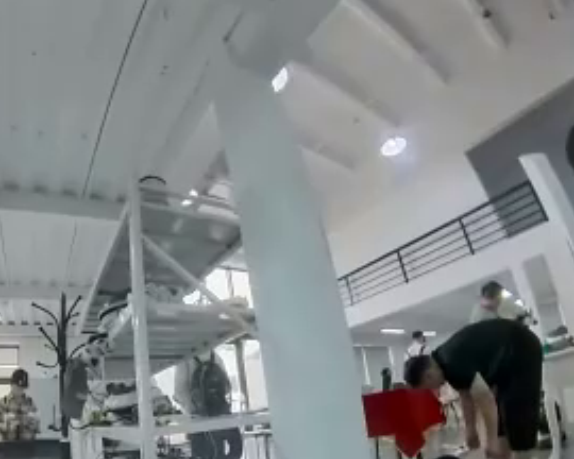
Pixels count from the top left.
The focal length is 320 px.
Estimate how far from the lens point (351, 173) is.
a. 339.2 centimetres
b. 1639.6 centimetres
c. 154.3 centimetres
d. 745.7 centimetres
d. 745.7 centimetres
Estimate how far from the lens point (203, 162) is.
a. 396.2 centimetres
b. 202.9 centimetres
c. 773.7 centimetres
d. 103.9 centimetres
b. 202.9 centimetres
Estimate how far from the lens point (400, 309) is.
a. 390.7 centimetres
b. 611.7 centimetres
b. 611.7 centimetres
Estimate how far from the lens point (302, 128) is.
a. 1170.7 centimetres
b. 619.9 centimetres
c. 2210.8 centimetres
b. 619.9 centimetres
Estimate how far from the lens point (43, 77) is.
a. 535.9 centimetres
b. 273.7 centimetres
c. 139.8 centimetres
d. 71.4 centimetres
c. 139.8 centimetres
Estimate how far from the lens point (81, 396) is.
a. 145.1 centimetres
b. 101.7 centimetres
b. 101.7 centimetres
